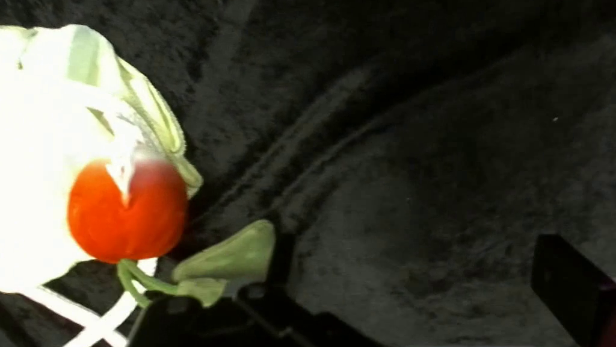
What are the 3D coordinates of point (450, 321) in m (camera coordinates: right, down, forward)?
(0.110, 0.115, 0.332)

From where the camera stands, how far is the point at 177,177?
0.305 metres

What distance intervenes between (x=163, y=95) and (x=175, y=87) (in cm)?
1.1

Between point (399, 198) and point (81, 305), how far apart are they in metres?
0.284

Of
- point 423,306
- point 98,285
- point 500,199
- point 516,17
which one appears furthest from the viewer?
point 98,285

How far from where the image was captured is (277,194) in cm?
33.9

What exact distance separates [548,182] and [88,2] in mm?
358

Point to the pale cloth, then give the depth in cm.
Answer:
(14, 168), 29.8 cm

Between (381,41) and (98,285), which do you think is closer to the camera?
(381,41)

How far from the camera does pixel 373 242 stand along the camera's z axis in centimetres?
33.2

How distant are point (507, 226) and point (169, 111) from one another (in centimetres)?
26.3

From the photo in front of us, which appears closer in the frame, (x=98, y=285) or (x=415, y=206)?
(x=415, y=206)

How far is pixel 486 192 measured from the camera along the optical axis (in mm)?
311

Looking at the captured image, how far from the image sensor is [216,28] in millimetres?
326

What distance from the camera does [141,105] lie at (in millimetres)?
319

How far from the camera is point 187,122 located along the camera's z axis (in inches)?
13.45

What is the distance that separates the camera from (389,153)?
1.048ft

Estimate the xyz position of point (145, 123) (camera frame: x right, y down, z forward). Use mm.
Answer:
(-108, -33, 305)
